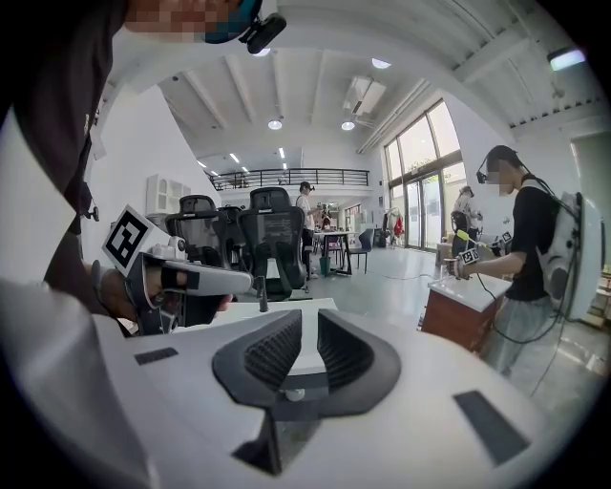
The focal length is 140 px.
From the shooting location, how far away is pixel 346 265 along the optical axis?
2.77 meters

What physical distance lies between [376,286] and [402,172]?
4642mm

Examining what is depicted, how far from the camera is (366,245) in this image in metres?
2.47

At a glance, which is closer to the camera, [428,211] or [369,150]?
[428,211]

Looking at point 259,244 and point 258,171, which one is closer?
point 259,244

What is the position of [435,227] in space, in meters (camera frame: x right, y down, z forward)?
(3.575, -0.380, 3.353)

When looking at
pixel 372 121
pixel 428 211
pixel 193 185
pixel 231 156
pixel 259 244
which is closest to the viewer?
pixel 259 244

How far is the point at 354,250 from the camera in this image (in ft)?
8.07

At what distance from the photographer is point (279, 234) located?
1.06 m

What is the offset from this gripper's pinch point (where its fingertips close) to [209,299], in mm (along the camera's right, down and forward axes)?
(-122, 21, 46)

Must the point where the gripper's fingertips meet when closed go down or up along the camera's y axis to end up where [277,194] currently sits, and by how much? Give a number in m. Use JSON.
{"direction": "up", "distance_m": 0.383}

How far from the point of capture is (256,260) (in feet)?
3.68

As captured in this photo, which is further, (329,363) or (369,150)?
(369,150)

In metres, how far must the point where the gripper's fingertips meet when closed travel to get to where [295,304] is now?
0.64

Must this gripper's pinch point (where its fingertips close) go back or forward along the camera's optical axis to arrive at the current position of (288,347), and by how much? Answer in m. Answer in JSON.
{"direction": "back", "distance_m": 0.022}

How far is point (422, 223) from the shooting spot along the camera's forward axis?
12.579 feet

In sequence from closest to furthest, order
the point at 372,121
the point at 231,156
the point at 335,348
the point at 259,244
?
1. the point at 335,348
2. the point at 259,244
3. the point at 372,121
4. the point at 231,156

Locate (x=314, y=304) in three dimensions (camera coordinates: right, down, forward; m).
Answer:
(0.017, 0.314, 0.677)

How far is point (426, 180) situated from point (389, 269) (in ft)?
10.71

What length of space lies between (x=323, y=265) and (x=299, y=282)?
151.1 centimetres

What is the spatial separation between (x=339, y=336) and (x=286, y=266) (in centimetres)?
105.1

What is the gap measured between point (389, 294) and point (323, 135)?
6.58 meters

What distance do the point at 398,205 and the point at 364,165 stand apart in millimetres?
2664

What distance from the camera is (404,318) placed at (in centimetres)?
110.9

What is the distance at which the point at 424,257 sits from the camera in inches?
129.90

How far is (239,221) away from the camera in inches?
39.70

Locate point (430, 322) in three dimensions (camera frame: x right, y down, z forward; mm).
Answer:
(811, 556, 734)
